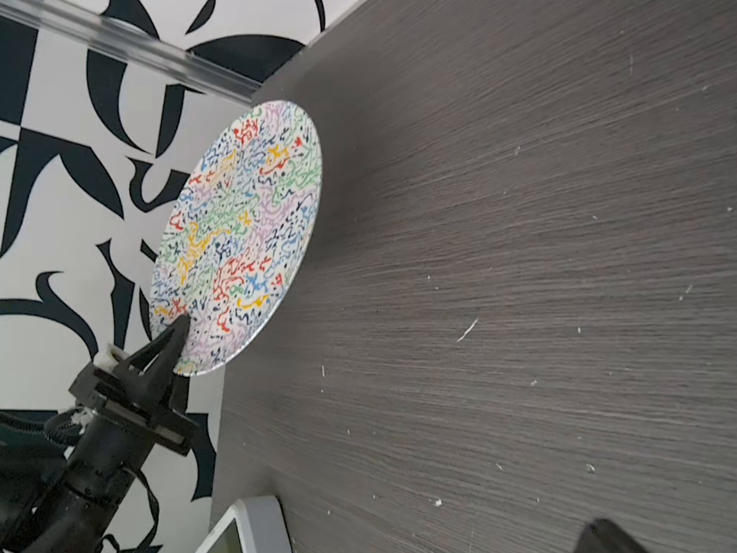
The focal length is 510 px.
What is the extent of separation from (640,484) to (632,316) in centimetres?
8.0

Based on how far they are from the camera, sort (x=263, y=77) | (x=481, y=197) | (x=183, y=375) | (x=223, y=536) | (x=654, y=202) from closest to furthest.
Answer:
(x=654, y=202) → (x=481, y=197) → (x=183, y=375) → (x=223, y=536) → (x=263, y=77)

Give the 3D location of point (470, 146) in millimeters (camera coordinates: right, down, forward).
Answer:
(77, -94, 395)

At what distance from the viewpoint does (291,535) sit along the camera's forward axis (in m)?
0.512

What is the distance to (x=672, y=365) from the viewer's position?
26.7cm

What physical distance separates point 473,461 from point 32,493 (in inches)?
12.99

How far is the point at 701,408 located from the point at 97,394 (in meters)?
0.408

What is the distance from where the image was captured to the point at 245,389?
64.0 centimetres

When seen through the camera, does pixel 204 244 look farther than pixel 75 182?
No

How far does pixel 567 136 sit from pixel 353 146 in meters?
0.246

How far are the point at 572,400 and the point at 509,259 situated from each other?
9.4 centimetres

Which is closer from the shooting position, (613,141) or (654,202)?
(654,202)

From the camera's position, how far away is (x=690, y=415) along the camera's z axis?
25.9 centimetres

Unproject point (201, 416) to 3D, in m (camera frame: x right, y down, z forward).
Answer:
(-0.246, 0.190, 0.737)

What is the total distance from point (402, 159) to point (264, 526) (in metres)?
0.361

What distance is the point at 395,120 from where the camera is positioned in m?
0.473

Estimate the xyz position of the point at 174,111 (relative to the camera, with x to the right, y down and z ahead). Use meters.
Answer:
(-0.294, -0.233, 0.739)

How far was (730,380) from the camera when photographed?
0.248m

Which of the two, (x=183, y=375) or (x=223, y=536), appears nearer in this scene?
(x=183, y=375)

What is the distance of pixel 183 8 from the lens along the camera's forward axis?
0.634m

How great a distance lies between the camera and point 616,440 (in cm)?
28.4

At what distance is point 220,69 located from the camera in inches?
29.83

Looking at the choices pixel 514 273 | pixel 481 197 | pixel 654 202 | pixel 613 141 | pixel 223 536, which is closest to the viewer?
pixel 654 202
